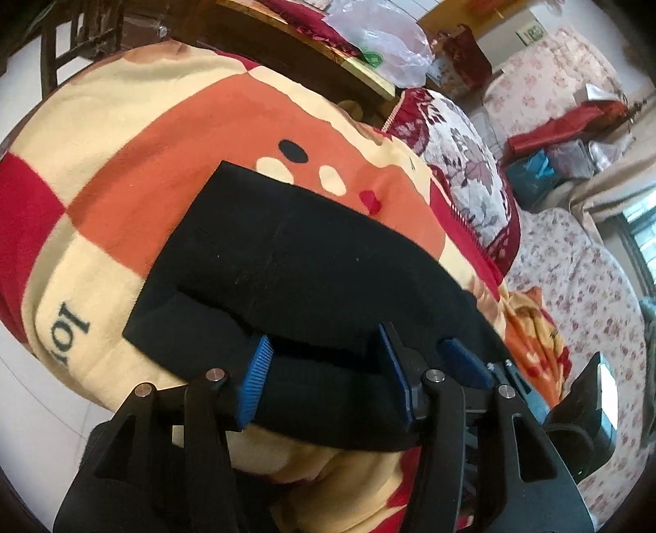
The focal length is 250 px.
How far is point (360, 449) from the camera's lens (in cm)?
12.7

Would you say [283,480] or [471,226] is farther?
[471,226]

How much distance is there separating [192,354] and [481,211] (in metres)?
0.610

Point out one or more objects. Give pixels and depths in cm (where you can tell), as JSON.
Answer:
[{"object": "floral cushion", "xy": [463, 172], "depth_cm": 46.2}, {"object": "plastic bag", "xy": [390, 44]}]

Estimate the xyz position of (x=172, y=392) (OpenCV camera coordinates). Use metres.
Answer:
(-0.054, 0.044, 0.070)

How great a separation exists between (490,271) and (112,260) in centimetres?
63.4

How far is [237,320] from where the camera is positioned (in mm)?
124

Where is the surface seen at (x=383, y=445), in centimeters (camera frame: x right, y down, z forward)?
(3.7, 11.3, 12.8)

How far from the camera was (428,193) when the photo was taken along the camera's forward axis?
0.377m

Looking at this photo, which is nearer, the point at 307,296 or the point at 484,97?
the point at 307,296

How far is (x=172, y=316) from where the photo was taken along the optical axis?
0.110m

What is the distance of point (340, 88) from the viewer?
55.2 centimetres

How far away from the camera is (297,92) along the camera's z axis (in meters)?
0.268

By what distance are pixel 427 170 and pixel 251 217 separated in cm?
37.6

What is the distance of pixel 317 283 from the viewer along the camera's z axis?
0.140 meters

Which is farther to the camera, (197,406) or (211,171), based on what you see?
(211,171)

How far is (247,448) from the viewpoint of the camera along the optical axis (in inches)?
4.33

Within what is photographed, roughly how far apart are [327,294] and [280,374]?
51 mm
